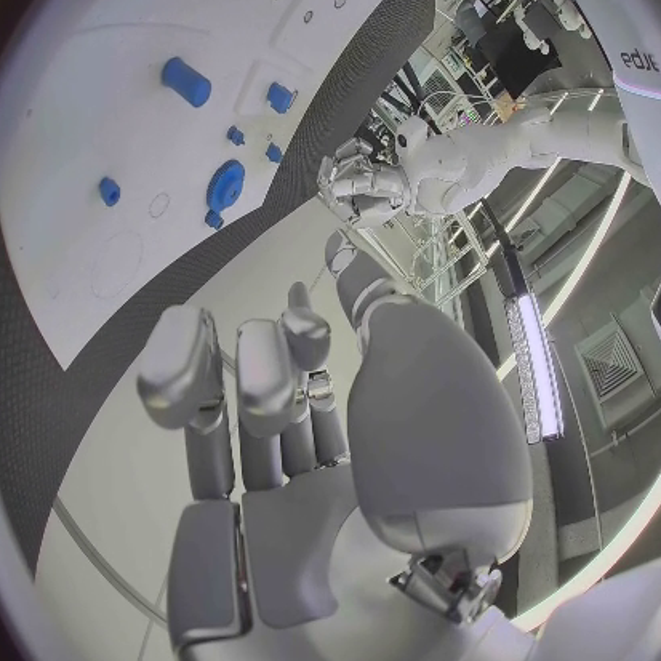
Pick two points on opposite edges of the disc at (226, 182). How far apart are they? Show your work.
Real size ≈ 5.7 cm
Opposite edges: (217, 211), (234, 161)
Size in the image = sqrt((234 - 217)^2 + (211 - 161)^2) = 53 px
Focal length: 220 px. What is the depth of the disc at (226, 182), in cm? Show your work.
Depth = focal length * real size / size in the image = 220 * 5.7 / 53 = 23.7 cm
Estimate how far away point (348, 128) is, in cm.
51.3
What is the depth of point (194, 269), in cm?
30.3
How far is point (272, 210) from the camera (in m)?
0.484
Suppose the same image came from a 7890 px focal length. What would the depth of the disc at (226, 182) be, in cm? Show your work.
Depth = focal length * real size / size in the image = 7890 * 5.7 / 53 = 848.5 cm
